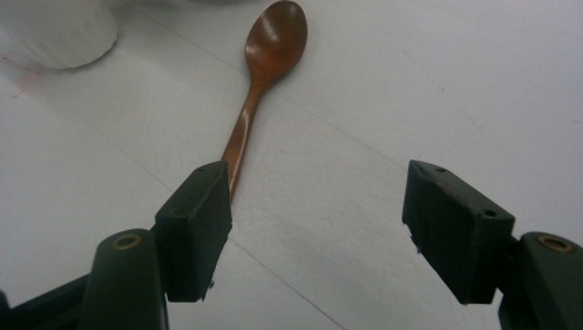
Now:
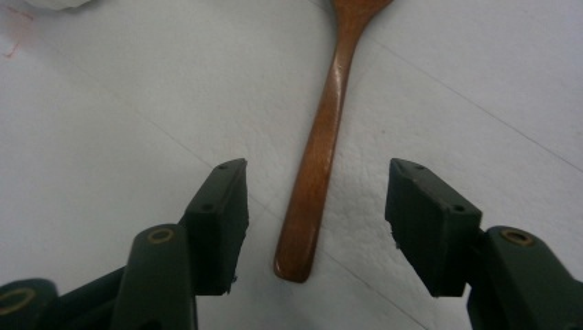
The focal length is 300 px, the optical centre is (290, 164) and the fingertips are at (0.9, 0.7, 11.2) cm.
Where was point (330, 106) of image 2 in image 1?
[240, 130]
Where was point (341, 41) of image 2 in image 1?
[252, 91]
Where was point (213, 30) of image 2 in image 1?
[169, 85]
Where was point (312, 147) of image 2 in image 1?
[226, 159]
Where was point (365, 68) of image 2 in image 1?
[271, 111]
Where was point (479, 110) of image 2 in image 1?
[351, 139]
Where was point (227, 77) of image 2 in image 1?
[173, 115]
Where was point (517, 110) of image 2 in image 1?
[378, 140]
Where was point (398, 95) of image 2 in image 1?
[293, 128]
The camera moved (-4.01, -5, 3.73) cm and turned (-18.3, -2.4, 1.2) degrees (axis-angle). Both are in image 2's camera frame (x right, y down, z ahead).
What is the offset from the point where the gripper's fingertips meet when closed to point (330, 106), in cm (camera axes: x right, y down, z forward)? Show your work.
In image 1: (240, 130)
Lens distortion: small
Without the rotation = (240, 130) rotated by (18.3, 2.4, -1.2) degrees = (247, 27)
Shift in x = 247 - 330 = -83 px
Pixels from centre = 247 - 290 = -43 px
Depth = (focal length * move right - pixels from centre * move ahead) / shift = (300 * (-4.01) - (-43) * 3.73) / (-83) = (-1203 - (-160.39)) / (-83) = -1042.61 / (-83) = 12.6 cm
Right of the camera = (x - centre x) * depth / focal length = (330 - 290) * 12.6 / 300 = 1.7 cm
Down from the camera = (y - centre y) * depth / focal length = (106 - 164) * 12.6 / 300 = -2.4 cm
Offset = (right, down, depth) - fingertips = (1.7, -2.4, 12.6) - (0.9, 0.7, 11.2) = (0.8, -3.1, 1.4) cm
Between the fingers? no
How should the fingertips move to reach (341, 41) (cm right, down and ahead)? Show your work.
In image 1: (252, 91)
Lens distortion: small
Without the rotation = (252, 91) rotated by (18.3, 2.4, -1.2) degrees = (257, -22)
Shift in x = 257 - 341 = -84 px
Pixels from centre = 257 - 290 = -33 px
Depth = (focal length * move right - pixels from centre * move ahead) / shift = (300 * (-4.01) - (-33) * 3.73) / (-84) = (-1203 - (-123.09)) / (-84) = -1079.91 / (-84) = 12.9 cm
Right of the camera = (x - centre x) * depth / focal length = (341 - 290) * 12.9 / 300 = 2.2 cm
Down from the camera = (y - centre y) * depth / focal length = (41 - 164) * 12.9 / 300 = -5.3 cm
Offset = (right, down, depth) - fingertips = (2.2, -5.3, 12.9) - (0.9, 0.7, 11.2) = (1.3, -6.0, 1.7) cm
Between the fingers? no
